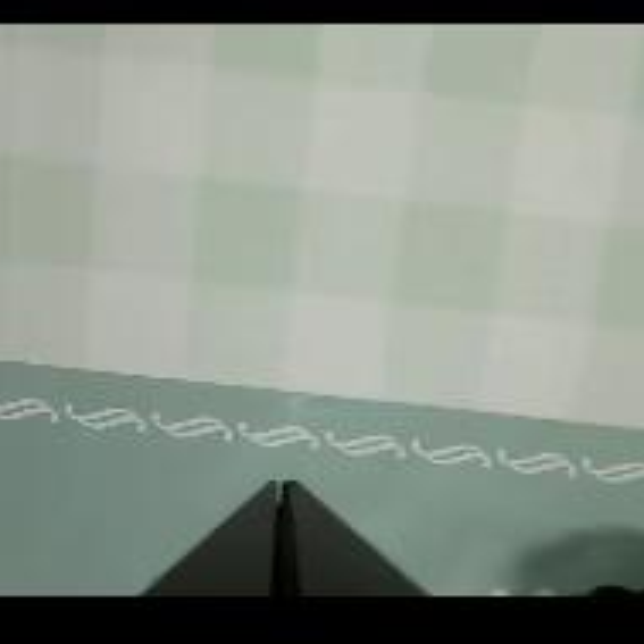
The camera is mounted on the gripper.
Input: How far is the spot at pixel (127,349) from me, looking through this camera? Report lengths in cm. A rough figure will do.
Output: approx. 31 cm
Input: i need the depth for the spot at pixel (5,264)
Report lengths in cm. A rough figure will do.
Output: approx. 31 cm
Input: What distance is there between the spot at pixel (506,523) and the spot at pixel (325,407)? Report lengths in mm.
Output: approx. 90 mm
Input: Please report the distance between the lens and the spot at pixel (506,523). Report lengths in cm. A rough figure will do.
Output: approx. 33 cm
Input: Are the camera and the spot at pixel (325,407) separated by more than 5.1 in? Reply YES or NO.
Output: YES
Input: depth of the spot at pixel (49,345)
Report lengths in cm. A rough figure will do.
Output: approx. 31 cm
